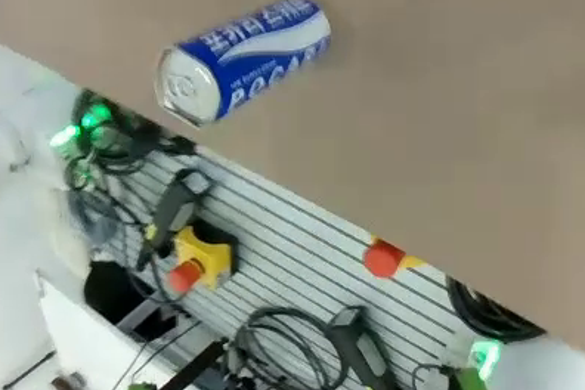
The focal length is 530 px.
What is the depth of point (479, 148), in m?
0.34
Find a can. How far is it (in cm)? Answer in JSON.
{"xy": [213, 71], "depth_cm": 28.2}
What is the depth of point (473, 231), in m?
0.39
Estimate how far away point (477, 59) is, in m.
0.31
